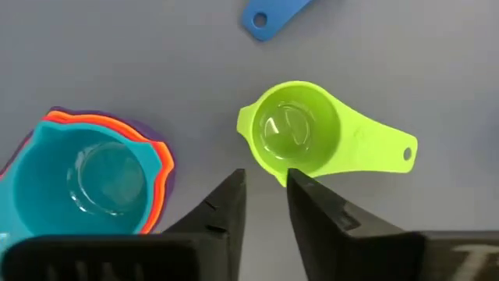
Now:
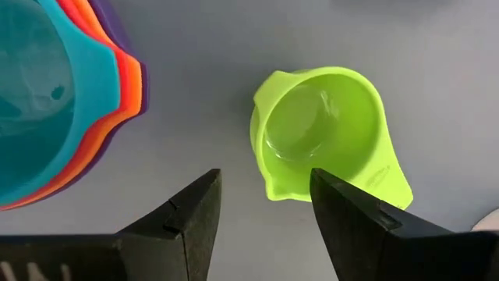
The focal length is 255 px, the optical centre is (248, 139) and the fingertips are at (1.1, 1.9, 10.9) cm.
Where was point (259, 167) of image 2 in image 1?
[266, 169]
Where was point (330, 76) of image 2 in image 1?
[277, 92]
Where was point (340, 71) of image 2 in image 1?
[279, 87]
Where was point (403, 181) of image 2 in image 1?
[392, 130]
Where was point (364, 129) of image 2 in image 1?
[328, 114]
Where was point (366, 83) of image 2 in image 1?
[305, 84]
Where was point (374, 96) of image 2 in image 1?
[317, 89]
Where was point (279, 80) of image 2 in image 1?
[245, 113]
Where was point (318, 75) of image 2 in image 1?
[268, 98]
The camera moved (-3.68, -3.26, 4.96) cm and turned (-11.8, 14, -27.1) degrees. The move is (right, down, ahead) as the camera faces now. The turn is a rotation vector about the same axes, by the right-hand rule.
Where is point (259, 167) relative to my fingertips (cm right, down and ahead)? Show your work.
Same point in image 1: (266, 169)
Lens distortion: small
Without the rotation = (266, 169) rotated by (11.8, -14, 27.1) degrees = (202, 108)
Disparity in y = 108 - 167 = -59 px
Pixels from centre = 108 - 139 = -31 px
Depth = (focal length * move down - pixels from centre * move ahead) / disparity = (255 * (-3.26) - (-31) * 4.96) / (-59) = (-831.3 - (-153.76)) / (-59) = -677.54 / (-59) = 11.5 cm
Right of the camera = (x - centre x) * depth / focal length = (259 - 248) * 11.5 / 255 = 0.5 cm
Down from the camera = (y - centre y) * depth / focal length = (167 - 139) * 11.5 / 255 = 1.3 cm
From the fingertips = (right, down, depth) - fingertips = (0.5, 1.3, 11.5) - (1.1, 1.9, 10.9) = (-0.6, -0.6, 0.6) cm
If I closed now, would that point be between the fingertips? maybe
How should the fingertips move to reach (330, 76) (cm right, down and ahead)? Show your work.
Same point in image 1: (277, 92)
Lens distortion: small
Without the rotation = (277, 92) rotated by (11.8, -14, 27.1) degrees = (248, 42)
Disparity in x = 248 - 330 = -82 px
Pixels from centre = 248 - 248 = 0 px
Depth = (focal length * move right - pixels from centre * move ahead) / disparity = (255 * (-3.68) - 0 * 4.96) / (-82) = (-938.4 - 0) / (-82) = -938.4 / (-82) = 11.4 cm
Right of the camera = (x - centre x) * depth / focal length = (330 - 248) * 11.4 / 255 = 3.7 cm
Down from the camera = (y - centre y) * depth / focal length = (76 - 139) * 11.4 / 255 = -2.8 cm
From the fingertips = (right, down, depth) - fingertips = (3.7, -2.8, 11.4) - (1.1, 1.9, 10.9) = (2.6, -4.7, 0.5) cm
If I closed now, would that point be between the fingertips? no
